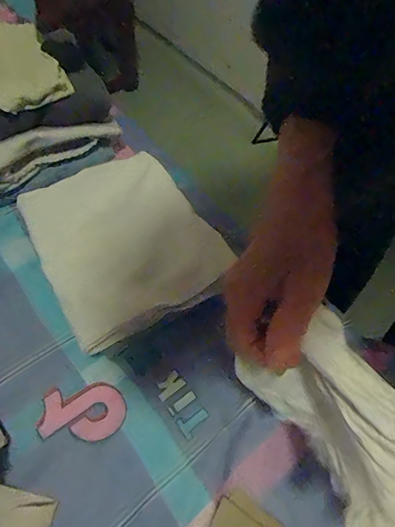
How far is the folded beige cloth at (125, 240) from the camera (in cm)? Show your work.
Endpoints: (62, 311), (219, 233)
True size ≈ 22.3 cm
Apparent size = √((219 − 62)² + (311 − 233)²) = 175 px
Focal length ≈ 400 px
Distance from the camera = focal length × true size ÷ apparent size = 400 × 22.3 ÷ 175 = 51.0 cm
